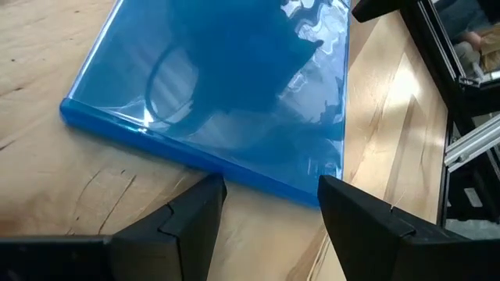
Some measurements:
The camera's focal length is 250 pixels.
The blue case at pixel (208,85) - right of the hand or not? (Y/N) N
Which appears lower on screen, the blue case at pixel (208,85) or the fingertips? In the photo, the fingertips appear lower than the blue case at pixel (208,85).
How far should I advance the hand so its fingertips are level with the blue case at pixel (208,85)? Moving straight along its axis, the tool tip reaches the level of the blue case at pixel (208,85) after 1.1 cm.
